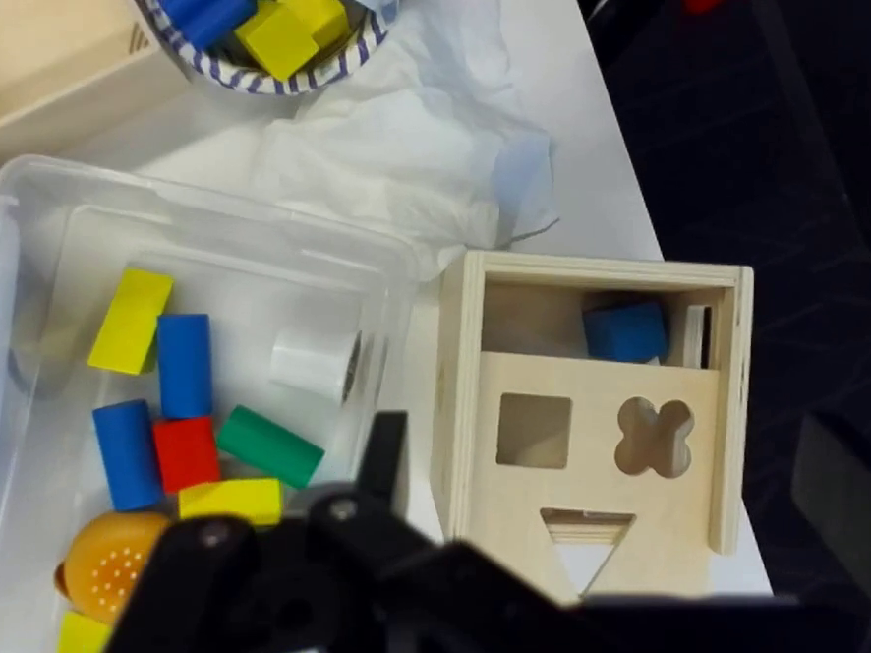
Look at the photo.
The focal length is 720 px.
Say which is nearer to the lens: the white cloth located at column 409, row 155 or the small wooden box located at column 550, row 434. Closer: the small wooden box
